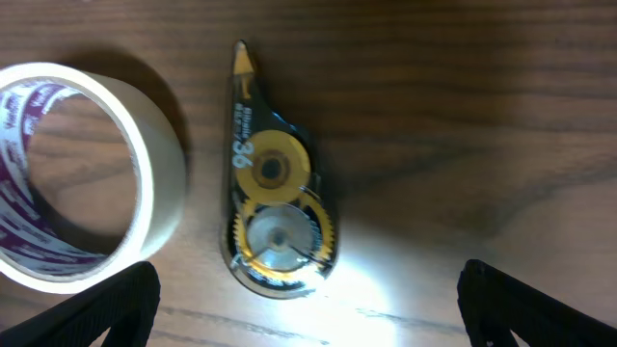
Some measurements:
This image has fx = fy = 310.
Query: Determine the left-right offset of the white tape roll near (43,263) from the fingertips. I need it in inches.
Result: About 4.4 inches to the left.
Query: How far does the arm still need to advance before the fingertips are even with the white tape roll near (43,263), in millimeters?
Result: Around 31 millimeters forward.
